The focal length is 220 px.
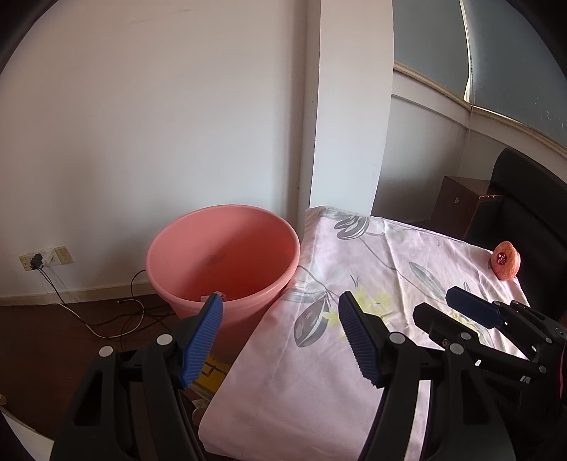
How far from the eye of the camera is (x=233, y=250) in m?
0.426

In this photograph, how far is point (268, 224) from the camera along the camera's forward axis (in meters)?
0.369

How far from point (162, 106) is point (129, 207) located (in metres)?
0.349

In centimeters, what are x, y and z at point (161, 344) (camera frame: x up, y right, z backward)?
(-4.1, -4.8, -6.9)

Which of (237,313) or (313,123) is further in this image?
(313,123)

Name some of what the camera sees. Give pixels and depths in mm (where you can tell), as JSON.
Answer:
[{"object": "bucket", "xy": [223, 255], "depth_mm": 429}, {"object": "wall", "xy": [159, 124], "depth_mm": 499}, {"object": "window", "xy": [496, 53]}]

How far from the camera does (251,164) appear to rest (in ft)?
2.201

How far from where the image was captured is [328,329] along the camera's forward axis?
0.765 feet

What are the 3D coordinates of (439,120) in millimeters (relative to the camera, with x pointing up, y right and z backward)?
(696, 910, -876)

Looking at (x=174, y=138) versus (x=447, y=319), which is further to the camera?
(x=174, y=138)

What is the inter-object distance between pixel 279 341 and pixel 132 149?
66.4cm

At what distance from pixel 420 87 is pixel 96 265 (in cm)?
168.8

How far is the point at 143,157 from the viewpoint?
0.535 metres

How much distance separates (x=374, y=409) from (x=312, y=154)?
2.040 feet

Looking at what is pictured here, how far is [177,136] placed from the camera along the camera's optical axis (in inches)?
21.32

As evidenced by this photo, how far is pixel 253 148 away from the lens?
64.3 centimetres

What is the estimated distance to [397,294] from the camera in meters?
0.276

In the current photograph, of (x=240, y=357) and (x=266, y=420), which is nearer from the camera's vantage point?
(x=266, y=420)
